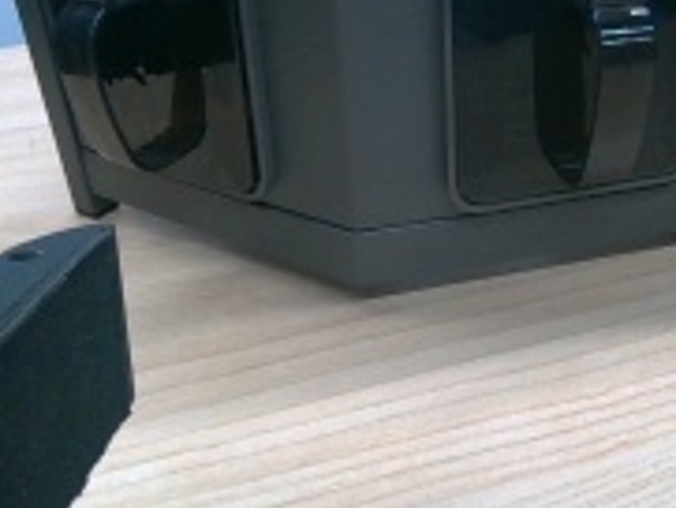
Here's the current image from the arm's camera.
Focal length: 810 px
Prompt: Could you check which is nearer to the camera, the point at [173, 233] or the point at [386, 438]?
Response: The point at [386, 438].

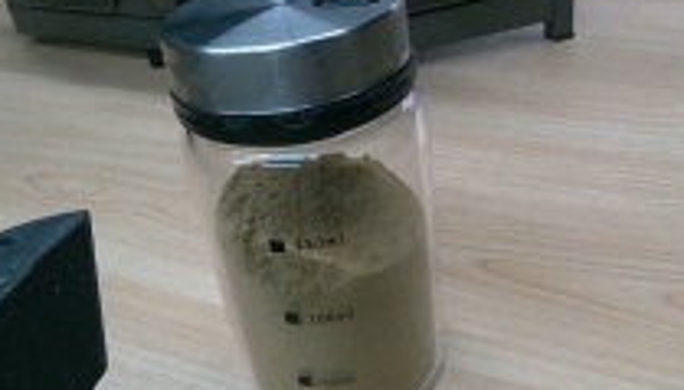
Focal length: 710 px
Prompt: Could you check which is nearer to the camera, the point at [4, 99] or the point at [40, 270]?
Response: The point at [40, 270].

